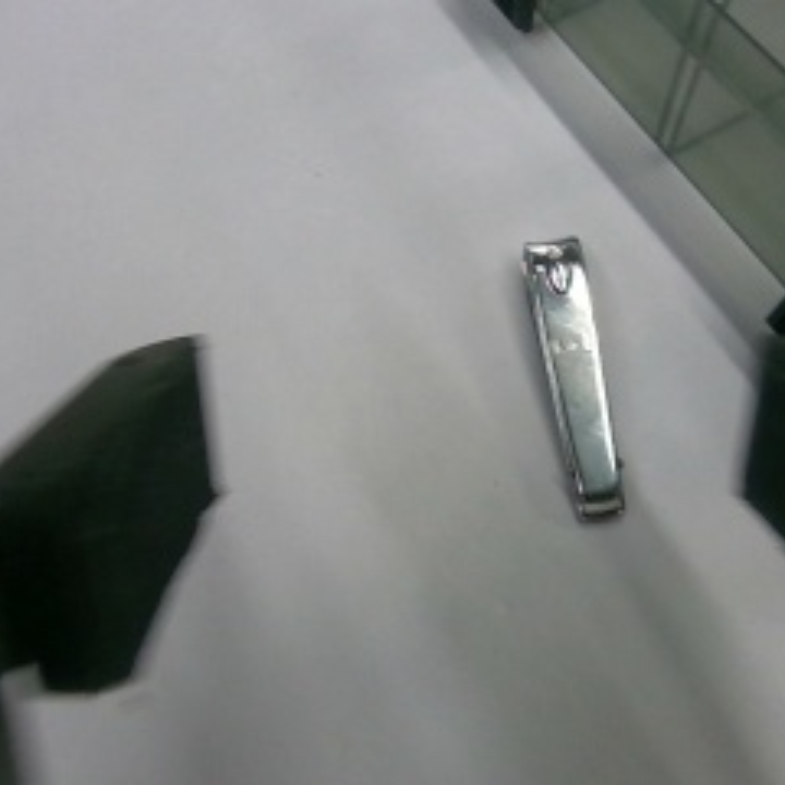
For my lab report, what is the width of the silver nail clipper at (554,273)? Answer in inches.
0.4 inches
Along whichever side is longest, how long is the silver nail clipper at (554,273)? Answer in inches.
2.2 inches
